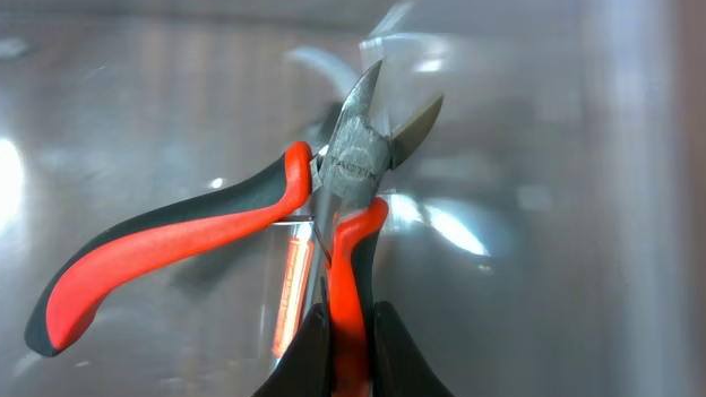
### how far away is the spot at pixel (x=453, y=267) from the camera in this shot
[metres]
Estimated at 0.166 m.

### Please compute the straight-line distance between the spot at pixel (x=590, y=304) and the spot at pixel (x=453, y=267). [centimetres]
Around 8.6 cm.

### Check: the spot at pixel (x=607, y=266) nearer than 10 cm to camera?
No.

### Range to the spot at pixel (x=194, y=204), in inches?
It's 3.4 in away.

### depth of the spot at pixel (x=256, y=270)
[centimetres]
14.2 cm, roughly.

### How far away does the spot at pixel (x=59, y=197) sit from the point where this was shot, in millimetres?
That's 125 mm.

